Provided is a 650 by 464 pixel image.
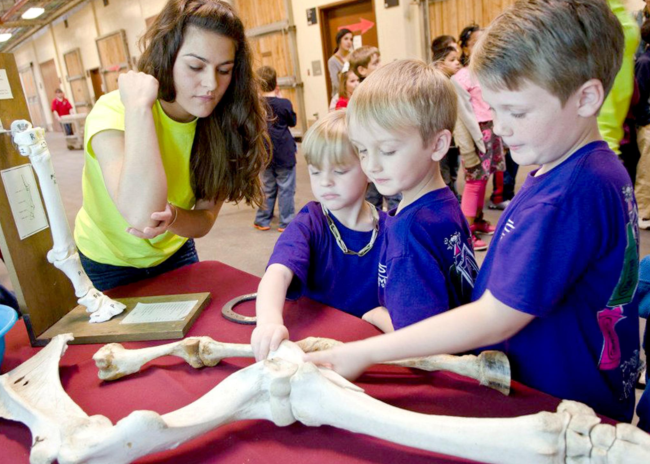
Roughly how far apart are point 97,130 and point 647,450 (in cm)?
133

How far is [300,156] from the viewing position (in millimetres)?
8476

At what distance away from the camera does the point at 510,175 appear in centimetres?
467

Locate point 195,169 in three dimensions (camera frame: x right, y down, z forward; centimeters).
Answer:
(-42, -20, 164)

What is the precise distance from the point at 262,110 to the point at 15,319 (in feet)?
3.23

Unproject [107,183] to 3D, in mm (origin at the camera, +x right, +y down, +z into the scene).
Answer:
(-567, -127, 1340)

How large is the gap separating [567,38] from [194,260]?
1383mm

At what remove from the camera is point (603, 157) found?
0.82 metres

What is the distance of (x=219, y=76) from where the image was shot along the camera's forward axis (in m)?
1.46

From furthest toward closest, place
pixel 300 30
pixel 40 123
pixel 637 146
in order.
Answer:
pixel 40 123
pixel 300 30
pixel 637 146

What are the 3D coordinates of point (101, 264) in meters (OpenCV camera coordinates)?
(-0.71, 0.10, 1.63)

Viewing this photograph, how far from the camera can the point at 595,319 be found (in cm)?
89

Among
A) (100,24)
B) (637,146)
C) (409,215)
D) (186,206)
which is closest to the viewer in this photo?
(409,215)

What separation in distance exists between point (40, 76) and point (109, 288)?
21.8 meters

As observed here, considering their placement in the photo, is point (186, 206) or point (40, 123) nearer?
point (186, 206)

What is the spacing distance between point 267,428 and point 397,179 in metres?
0.56

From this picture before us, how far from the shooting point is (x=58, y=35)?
17.0 meters

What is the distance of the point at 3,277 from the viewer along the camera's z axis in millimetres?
4300

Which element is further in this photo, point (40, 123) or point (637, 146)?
point (40, 123)

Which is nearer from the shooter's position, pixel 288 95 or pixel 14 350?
pixel 14 350

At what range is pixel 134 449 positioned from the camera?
30.4 inches

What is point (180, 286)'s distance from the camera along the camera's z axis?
5.14 ft

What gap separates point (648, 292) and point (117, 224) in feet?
4.77
